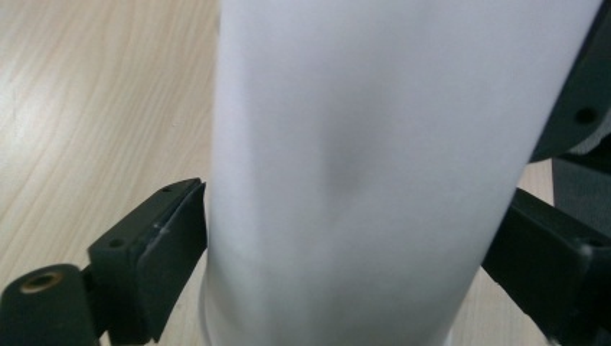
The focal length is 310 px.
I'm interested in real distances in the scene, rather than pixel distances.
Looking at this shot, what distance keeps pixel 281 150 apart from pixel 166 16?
284 millimetres

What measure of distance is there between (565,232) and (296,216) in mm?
55

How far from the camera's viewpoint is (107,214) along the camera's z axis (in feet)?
0.717

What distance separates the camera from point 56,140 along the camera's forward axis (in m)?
0.237

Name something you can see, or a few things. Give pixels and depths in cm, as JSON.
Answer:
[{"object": "cup wall", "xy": [360, 173], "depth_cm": 5.9}]

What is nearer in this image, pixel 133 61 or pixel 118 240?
pixel 118 240

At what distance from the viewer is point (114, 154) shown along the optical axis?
0.765 ft

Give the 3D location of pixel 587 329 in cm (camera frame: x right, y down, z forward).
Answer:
(5.5, 3.1, 6.1)

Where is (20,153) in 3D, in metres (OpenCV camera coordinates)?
(-0.214, -0.015, 0.233)

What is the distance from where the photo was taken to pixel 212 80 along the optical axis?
256 mm

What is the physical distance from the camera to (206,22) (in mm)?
277

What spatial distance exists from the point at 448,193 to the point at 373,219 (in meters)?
0.015

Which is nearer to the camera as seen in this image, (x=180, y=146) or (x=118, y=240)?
(x=118, y=240)

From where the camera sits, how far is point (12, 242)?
0.212 meters

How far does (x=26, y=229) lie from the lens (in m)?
0.214

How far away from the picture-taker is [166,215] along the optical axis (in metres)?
0.074

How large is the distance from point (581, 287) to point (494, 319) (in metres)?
0.169

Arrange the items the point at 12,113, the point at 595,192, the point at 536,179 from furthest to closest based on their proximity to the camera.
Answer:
the point at 595,192, the point at 12,113, the point at 536,179
